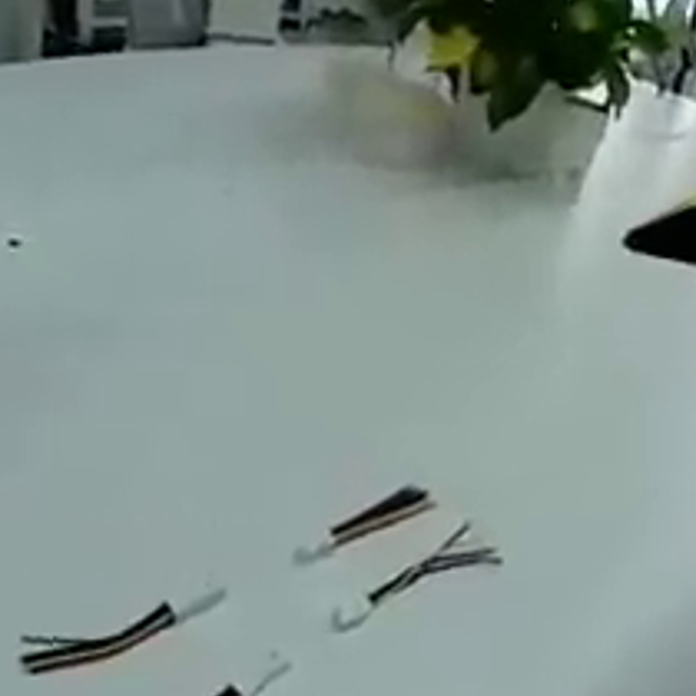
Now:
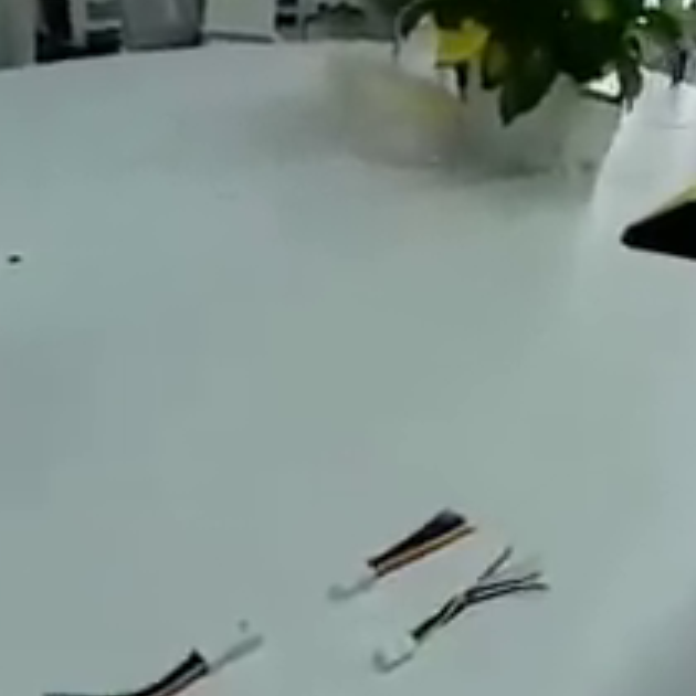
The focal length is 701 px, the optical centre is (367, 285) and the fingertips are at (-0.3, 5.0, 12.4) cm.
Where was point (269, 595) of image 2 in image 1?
[235, 555]
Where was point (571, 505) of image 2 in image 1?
[541, 490]
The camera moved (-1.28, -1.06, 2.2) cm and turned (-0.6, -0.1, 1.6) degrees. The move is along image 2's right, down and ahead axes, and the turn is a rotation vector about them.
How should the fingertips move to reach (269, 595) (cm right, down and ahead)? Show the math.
Match in image 1: (235, 555)
Lens distortion: too large to triangulate
Depth ≈ 27.3 cm
Right of the camera ≈ -4.1 cm
Down from the camera ≈ 13.1 cm
Offset = (right, down, depth) − fingertips = (-4.1, 13.1, 27.3) − (-0.3, 5.0, 12.4) = (-3.8, 8.1, 14.9) cm
Would the fingertips close on that exact spot? no
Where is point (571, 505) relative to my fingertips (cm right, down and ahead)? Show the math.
Match in image 1: (541, 490)
Lens distortion: too large to triangulate
Depth ≈ 34.6 cm
Right of the camera ≈ 10.8 cm
Down from the camera ≈ 11.6 cm
Offset = (right, down, depth) − fingertips = (10.8, 11.6, 34.6) − (-0.3, 5.0, 12.4) = (11.1, 6.6, 22.2) cm
Would the fingertips close on that exact spot? no
